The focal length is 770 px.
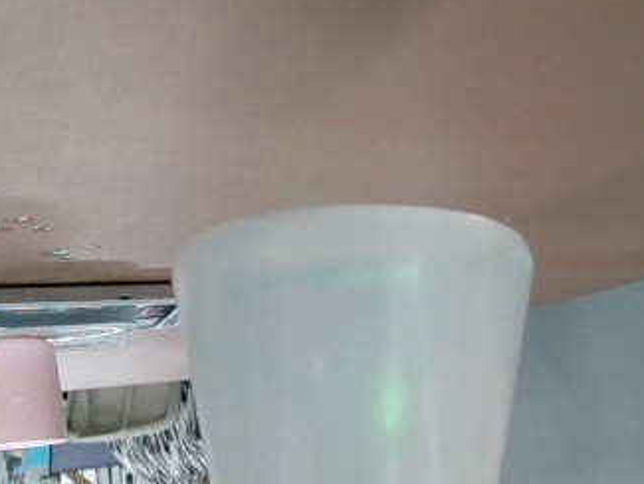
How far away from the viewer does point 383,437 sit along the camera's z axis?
0.119 m

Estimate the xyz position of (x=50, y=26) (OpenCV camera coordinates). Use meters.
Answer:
(-0.085, -0.068, 0.257)

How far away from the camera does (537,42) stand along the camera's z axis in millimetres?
288

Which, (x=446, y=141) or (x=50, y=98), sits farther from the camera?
(x=446, y=141)

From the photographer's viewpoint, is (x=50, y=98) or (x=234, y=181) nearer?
(x=50, y=98)

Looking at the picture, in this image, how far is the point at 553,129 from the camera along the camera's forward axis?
0.384 metres

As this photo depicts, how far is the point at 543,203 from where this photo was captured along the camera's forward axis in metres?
0.536

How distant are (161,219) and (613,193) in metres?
0.304

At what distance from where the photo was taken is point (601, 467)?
1761 millimetres

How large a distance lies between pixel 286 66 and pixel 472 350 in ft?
0.632

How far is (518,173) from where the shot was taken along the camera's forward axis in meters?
0.457

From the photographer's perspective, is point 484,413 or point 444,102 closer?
point 484,413

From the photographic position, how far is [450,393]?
0.123 meters

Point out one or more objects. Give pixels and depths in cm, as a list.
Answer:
- cup (18, 391): 62.4 cm
- bottle (357, 463): 11.9 cm

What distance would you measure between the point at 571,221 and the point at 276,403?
51.6 centimetres

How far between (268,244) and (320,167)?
0.295 m

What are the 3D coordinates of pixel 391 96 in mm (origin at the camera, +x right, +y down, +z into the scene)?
(30, -62, 328)

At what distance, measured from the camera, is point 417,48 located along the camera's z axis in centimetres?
28.8
